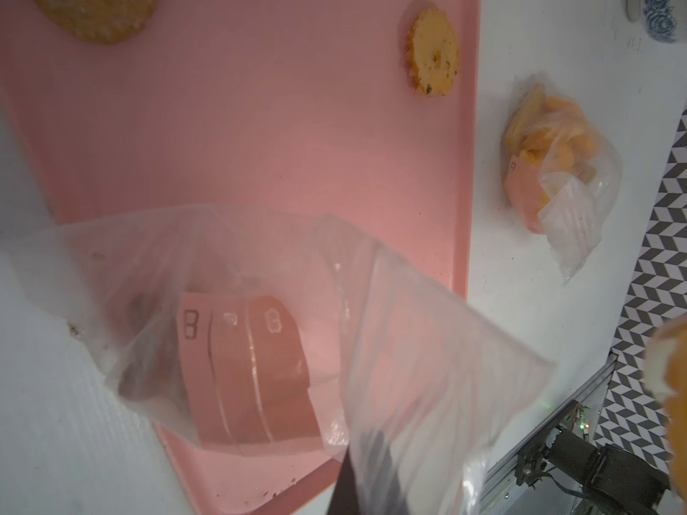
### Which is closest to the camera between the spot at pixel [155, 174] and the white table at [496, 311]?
the spot at pixel [155, 174]

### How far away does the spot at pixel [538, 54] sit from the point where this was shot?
24.7 centimeters

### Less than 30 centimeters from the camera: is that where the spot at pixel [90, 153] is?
yes

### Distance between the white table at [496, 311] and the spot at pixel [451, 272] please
10.1 centimeters

